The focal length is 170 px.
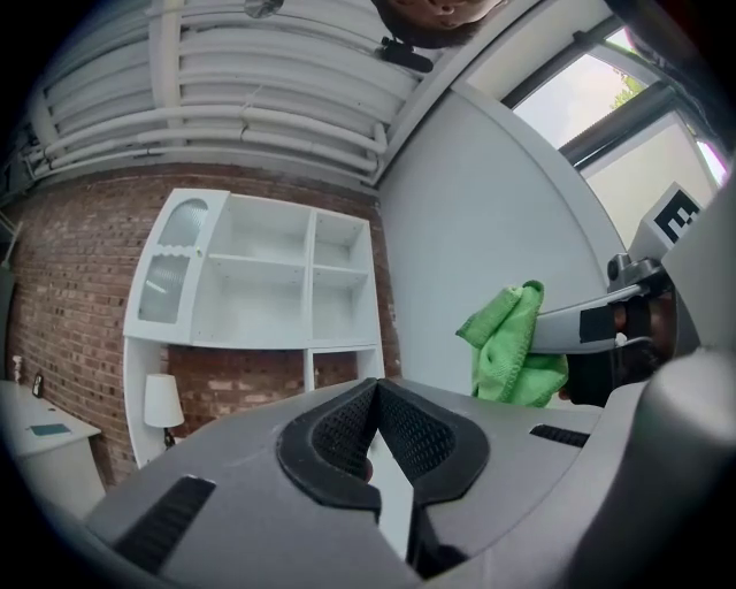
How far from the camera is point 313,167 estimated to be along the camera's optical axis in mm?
1153

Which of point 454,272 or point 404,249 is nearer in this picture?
point 454,272

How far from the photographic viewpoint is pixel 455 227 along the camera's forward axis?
0.808 meters

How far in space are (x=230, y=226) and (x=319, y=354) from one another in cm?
79.0

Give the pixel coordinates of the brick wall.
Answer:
(69, 265)

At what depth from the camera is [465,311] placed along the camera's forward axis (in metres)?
0.745

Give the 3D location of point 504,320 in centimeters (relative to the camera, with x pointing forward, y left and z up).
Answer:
(11.7, -10.3, -2.2)

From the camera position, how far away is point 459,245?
788 mm

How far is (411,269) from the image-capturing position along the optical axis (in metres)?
1.091

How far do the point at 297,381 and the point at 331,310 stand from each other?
1.336 ft

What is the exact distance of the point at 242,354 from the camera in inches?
27.28

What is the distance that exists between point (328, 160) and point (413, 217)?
785mm

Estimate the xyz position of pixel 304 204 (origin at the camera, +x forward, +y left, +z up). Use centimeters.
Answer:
(111.4, 48.5, 63.2)

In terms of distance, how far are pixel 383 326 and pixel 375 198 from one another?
115.3cm

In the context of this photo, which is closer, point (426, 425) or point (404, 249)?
point (426, 425)

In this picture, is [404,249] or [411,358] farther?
[404,249]

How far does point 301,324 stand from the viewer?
2.057 feet

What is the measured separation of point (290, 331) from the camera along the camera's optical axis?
79.3 cm
